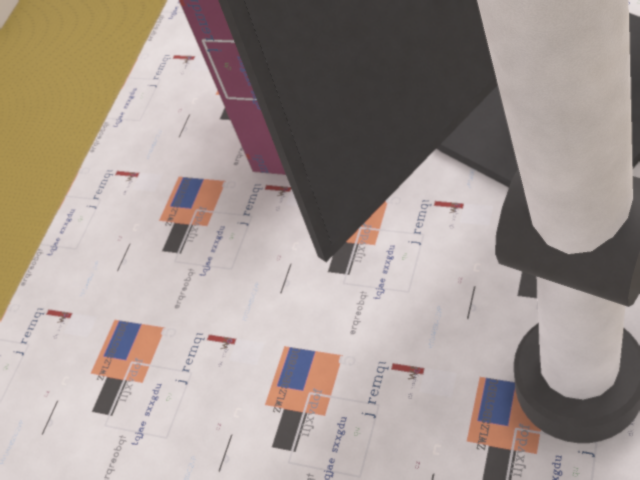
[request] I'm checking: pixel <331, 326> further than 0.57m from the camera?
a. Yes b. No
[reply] a. Yes
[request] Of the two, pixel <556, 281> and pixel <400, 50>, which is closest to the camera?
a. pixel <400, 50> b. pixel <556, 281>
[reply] b. pixel <556, 281>
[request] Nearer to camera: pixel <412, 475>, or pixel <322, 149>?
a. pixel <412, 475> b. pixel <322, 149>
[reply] b. pixel <322, 149>
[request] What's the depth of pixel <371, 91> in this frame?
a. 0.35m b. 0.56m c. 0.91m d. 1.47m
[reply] b. 0.56m
